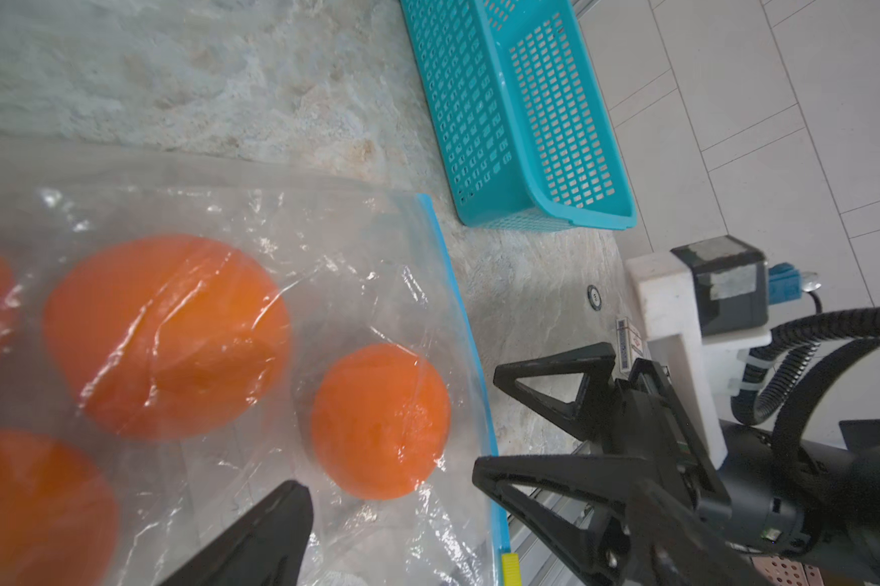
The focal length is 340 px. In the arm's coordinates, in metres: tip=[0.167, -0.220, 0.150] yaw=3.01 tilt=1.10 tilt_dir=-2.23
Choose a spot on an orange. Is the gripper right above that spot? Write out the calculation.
Orange: pixel (367, 388)
Spot straight below the gripper: (292, 475)
Error right in the image ~ 0.013 m
Error up in the image ~ 0.040 m
Image right, in the arm's axes = (cos(yaw), sin(yaw)) = (cos(3.01), sin(3.01)) = (-0.991, 0.131)
Image up, in the arm's axes = (-sin(yaw), cos(yaw)) = (-0.131, -0.991)
Move = error right * image right + error up * image up = 0.013 * (-0.991, 0.131) + 0.040 * (-0.131, -0.991) = (-0.018, -0.038) m
Target = tip + move = (0.167, -0.220) + (-0.018, -0.038) = (0.149, -0.258) m
Distance to move = sqrt((-0.018)**2 + (-0.038)**2) = 0.042 m
Lined up (within 0.02 m)? 0.042 >= 0.02, so no
